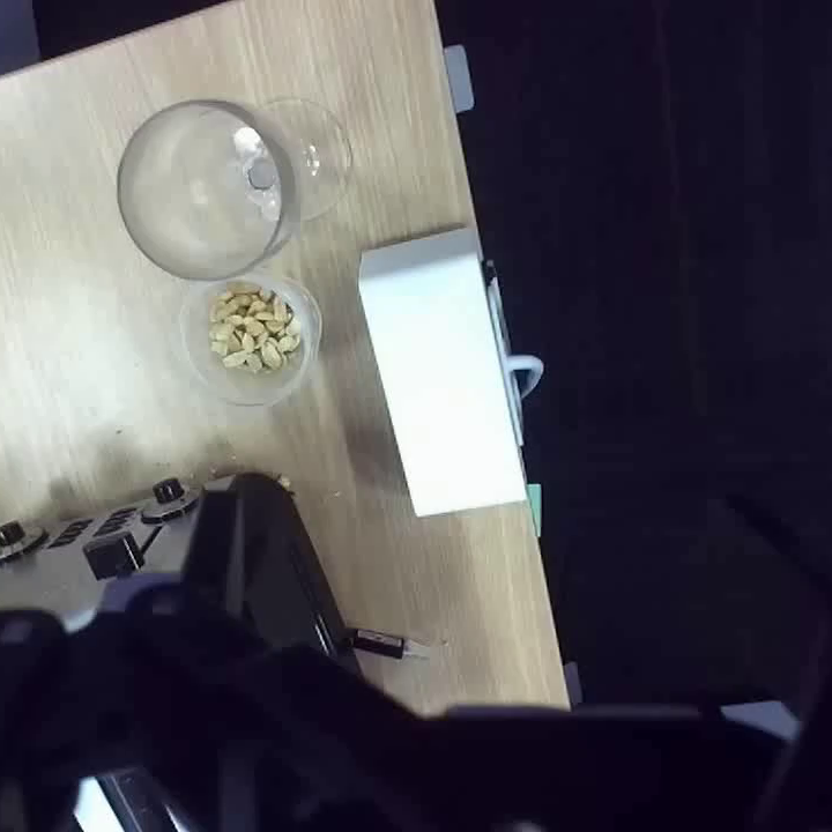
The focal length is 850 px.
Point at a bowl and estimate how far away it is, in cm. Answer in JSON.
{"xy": [244, 388], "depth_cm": 63.2}
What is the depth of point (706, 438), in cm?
147.9
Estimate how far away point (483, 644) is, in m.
0.685
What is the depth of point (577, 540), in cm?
158.4
